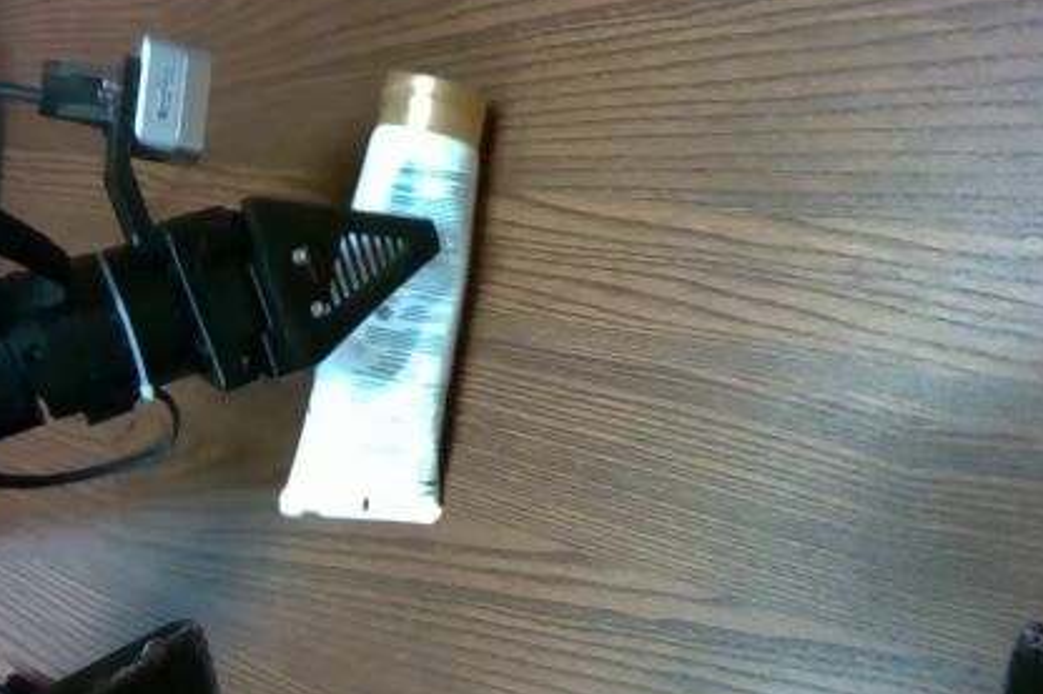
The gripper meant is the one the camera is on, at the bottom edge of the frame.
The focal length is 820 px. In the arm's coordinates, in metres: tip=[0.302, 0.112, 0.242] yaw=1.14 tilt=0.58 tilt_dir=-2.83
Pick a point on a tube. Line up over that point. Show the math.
Tube: at (364, 474)
Spot straight below the gripper: (862, 450)
Offset right in the picture ≈ -0.237 m
Offset up in the picture ≈ -0.022 m
Picture right, in the arm's axes = (cos(yaw), sin(yaw)) = (cos(1.14), sin(1.14)) = (0.418, 0.909)
Picture up, in the arm's axes = (-sin(yaw), cos(yaw)) = (-0.909, 0.418)
Move = offset right × picture right + offset up × picture up = -0.237 × (0.418, 0.909) + (-0.022) × (-0.909, 0.418) = (-0.079, -0.225) m
New position = tip + move = (0.302, 0.112) + (-0.079, -0.225) = (0.223, -0.113) m
Length of the move = √((-0.079)² + (-0.225)²) = 0.238 m
Already lined up (within 0.02 m)? 0.238 ≥ 0.02, so no
